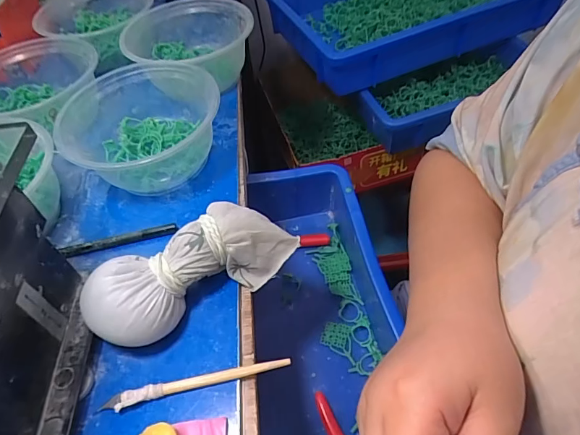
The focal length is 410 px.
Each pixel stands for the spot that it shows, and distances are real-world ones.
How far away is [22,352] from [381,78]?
0.54 m

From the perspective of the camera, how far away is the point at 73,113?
367mm

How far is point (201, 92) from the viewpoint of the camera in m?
0.38

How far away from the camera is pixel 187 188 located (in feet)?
1.21

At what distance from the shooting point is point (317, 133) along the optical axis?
765 millimetres

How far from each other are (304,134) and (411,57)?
0.792 ft

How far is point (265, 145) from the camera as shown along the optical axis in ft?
2.96

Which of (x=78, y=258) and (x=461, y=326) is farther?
(x=78, y=258)

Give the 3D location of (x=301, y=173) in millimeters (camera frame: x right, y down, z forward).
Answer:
(12, -48, 457)

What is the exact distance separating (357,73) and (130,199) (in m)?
0.36

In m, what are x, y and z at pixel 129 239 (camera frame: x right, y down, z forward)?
(-0.128, 0.018, 0.330)

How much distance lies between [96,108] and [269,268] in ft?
0.74

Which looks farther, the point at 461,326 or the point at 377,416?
the point at 461,326

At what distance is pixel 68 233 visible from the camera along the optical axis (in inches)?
13.64

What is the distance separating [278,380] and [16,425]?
0.22 meters

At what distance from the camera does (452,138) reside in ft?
1.14

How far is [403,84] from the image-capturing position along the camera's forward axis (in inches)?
26.00

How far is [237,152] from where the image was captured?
0.40m

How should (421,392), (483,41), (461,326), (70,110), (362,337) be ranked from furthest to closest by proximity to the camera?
(483,41)
(362,337)
(70,110)
(461,326)
(421,392)

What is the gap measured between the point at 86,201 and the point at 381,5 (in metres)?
0.59

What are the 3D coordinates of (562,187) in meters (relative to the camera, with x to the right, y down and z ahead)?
(0.144, -0.016, 0.220)

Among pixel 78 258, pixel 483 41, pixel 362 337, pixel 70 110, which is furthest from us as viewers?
pixel 483 41

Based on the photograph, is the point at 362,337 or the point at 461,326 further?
the point at 362,337
